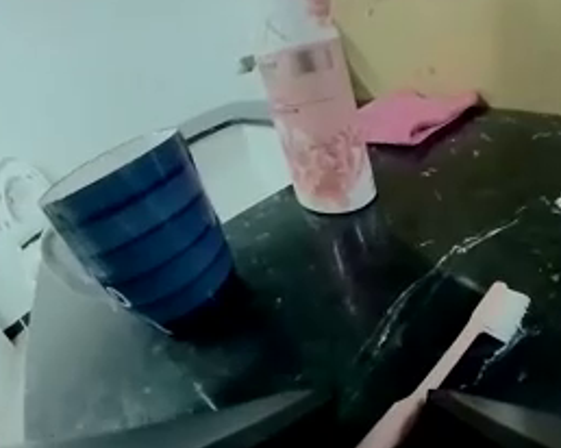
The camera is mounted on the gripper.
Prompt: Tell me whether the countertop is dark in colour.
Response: Yes, it is dark.

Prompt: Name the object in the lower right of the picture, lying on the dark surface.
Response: A toothbrush

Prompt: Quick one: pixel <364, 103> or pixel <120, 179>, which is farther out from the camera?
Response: pixel <364, 103>

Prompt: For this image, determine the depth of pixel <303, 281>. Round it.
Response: about 18 centimeters

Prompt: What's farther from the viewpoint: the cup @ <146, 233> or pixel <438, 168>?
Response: pixel <438, 168>

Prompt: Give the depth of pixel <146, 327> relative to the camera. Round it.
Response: about 20 centimeters

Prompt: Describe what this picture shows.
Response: A blue cup, a pink and white bottle, a pink cloth and a toothbrush are on a dark, marbled countertop, with the dark tips of a gripper at the bottom edge.

